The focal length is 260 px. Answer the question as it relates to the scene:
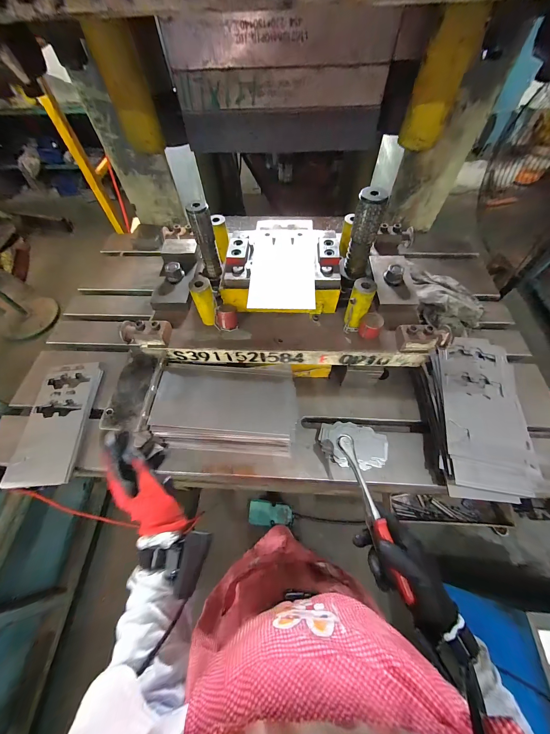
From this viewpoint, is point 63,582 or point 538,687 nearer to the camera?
point 538,687

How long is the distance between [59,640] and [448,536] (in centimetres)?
175.9

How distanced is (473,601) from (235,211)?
250.8 centimetres

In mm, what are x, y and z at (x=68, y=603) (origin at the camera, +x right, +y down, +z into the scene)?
(-883, 1015, 1120)

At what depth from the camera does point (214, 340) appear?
21.03 inches

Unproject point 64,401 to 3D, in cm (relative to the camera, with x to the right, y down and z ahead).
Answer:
(-48.2, 8.0, 59.9)

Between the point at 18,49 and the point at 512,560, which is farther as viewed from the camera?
the point at 512,560

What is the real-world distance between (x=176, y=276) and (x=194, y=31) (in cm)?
38.7

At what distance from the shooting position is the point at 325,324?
54.2cm

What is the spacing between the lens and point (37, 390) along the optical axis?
0.621 metres

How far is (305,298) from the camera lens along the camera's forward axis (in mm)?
471

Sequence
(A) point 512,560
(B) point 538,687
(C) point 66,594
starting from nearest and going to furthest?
(B) point 538,687 < (C) point 66,594 < (A) point 512,560

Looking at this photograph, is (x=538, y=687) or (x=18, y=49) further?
(x=538, y=687)

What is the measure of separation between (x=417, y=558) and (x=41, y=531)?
1333 millimetres

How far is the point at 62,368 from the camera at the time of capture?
653mm

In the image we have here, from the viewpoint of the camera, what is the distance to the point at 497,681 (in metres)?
0.283

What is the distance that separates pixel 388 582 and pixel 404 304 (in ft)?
1.568

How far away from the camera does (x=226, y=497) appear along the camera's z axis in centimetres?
128.0

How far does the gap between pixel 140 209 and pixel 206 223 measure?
0.604m

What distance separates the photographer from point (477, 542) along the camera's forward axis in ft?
3.883

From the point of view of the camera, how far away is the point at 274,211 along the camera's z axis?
2.425 meters

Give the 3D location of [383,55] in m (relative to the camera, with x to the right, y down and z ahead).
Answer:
(0.104, -0.297, 0.250)

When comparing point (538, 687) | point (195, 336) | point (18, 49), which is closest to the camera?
point (18, 49)
